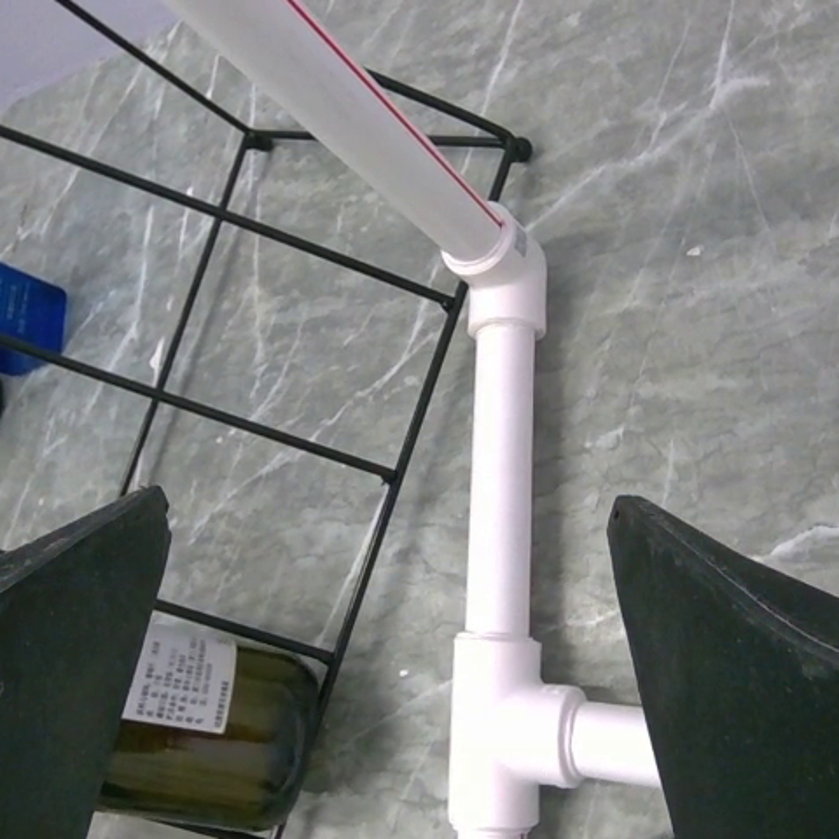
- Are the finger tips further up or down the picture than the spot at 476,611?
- up
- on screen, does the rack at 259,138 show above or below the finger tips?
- above
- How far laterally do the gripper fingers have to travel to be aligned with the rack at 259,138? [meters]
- left 0.094 m
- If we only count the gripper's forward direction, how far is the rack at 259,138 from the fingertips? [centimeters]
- 36.2 cm
